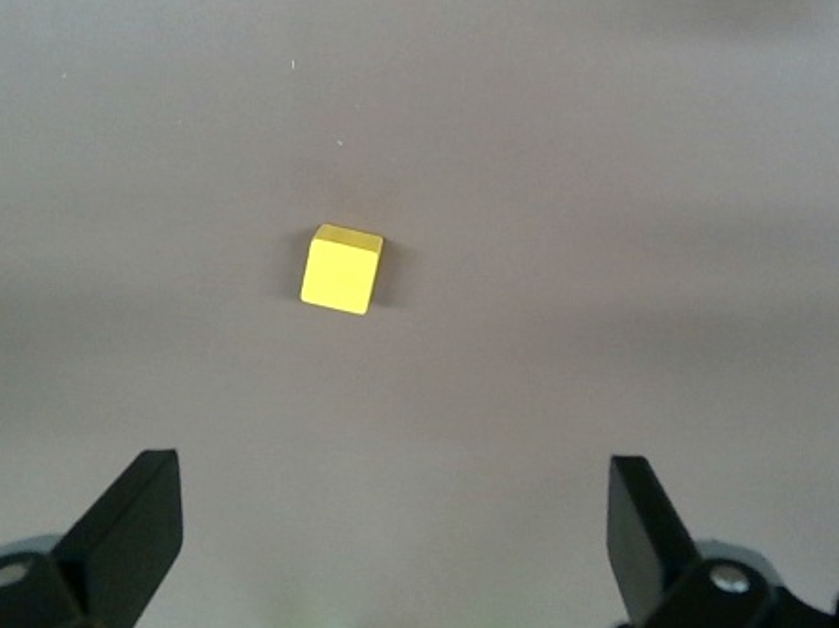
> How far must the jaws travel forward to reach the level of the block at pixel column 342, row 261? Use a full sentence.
Counting only the direction the gripper points, the block at pixel column 342, row 261 is ahead of the jaw tips by 14.5 inches.
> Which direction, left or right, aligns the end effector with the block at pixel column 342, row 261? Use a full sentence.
Relative to the end effector, the block at pixel column 342, row 261 falls on the left.
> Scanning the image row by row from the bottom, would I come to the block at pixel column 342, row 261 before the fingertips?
No.
